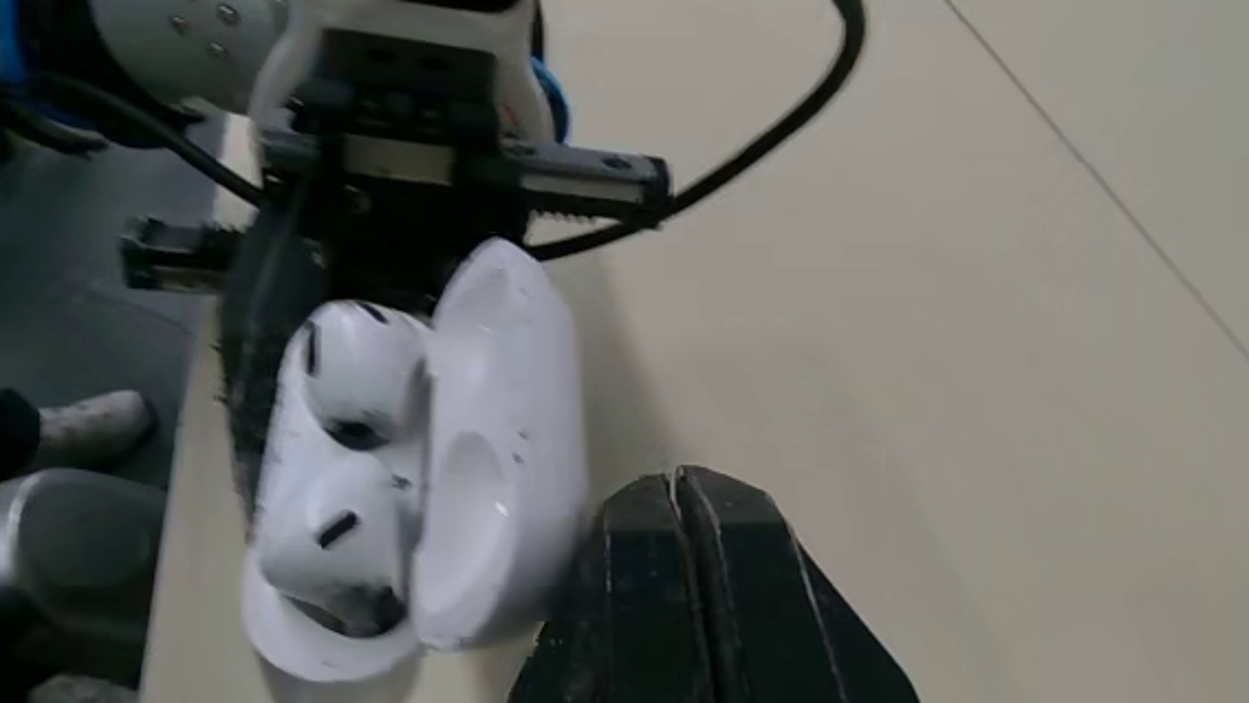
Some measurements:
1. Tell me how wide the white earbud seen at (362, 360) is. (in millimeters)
13 mm.
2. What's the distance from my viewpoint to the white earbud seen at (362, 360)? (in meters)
0.092 m.
